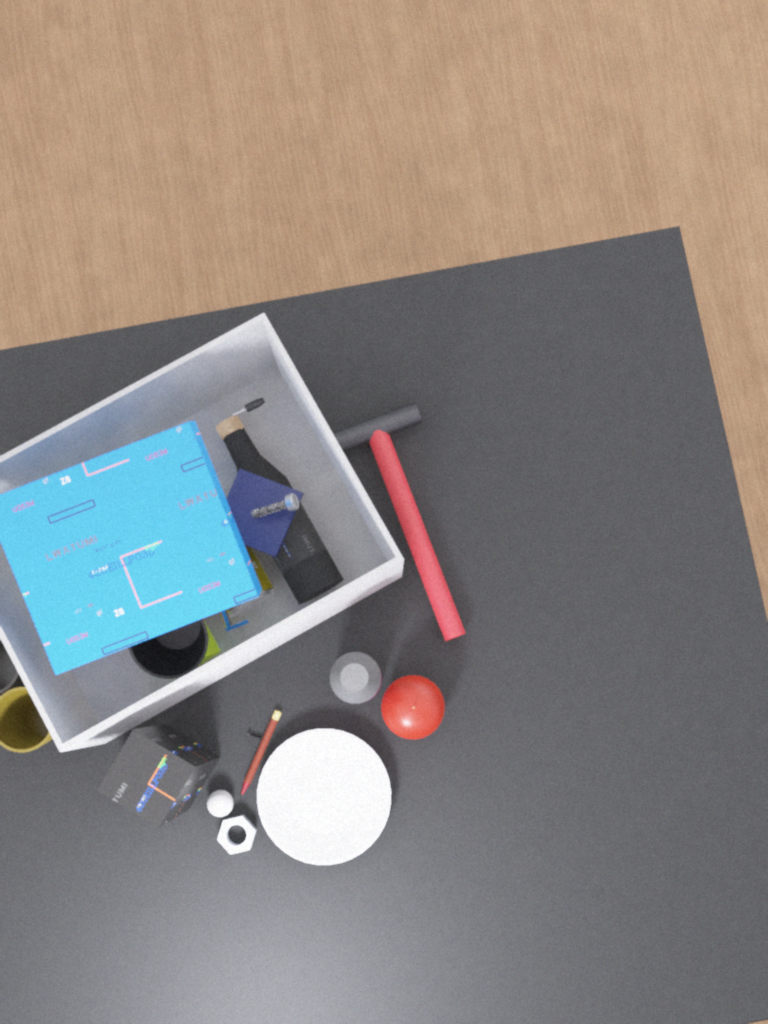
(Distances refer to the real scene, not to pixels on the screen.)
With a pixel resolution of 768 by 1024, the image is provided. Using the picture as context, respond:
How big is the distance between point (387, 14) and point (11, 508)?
1630mm

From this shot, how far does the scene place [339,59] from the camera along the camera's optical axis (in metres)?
2.639

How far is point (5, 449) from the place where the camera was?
1646mm

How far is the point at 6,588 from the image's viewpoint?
151.5cm

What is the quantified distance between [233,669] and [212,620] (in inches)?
2.73

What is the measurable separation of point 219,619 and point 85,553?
0.258 metres

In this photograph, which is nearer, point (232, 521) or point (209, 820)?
point (232, 521)

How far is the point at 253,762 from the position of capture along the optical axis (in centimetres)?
159.0

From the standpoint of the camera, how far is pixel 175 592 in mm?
1405

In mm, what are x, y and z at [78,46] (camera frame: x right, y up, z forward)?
(-592, 902, 2644)

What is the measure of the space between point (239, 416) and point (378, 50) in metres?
1.272

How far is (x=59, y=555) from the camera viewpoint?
1.398 m

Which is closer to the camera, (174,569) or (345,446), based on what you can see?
(174,569)

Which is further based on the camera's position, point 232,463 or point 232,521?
point 232,463

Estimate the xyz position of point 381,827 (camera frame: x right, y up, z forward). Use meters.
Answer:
(-0.003, -0.362, 1.565)

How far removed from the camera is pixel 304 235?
259.4cm

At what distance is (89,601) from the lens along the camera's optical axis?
4.602ft

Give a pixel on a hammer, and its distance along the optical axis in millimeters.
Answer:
[405, 504], 1610 millimeters

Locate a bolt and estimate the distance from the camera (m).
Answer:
(276, 507), 1.539 m
